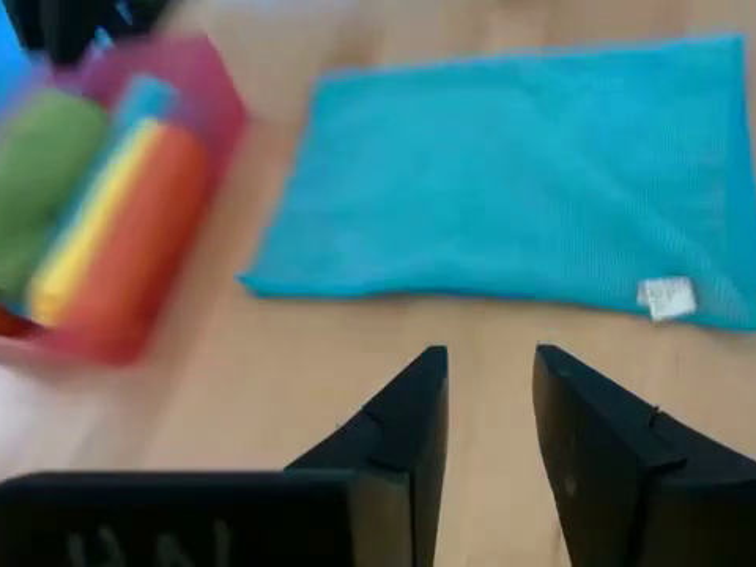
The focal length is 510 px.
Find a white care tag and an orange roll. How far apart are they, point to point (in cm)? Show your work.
White care tag: at (667, 296), depth ≈ 25.6 cm
Orange roll: at (144, 221), depth ≈ 33.1 cm
Offset across the image ≈ 31.1 cm
Depth offset = 33.1 - 25.6 = 7.5 cm
Distance = √(offset across the image² + depth offset²) = √(31.1² + 7.5²) = 32.0 cm
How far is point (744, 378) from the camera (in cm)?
23.6
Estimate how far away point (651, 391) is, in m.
0.245
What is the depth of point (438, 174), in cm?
33.9
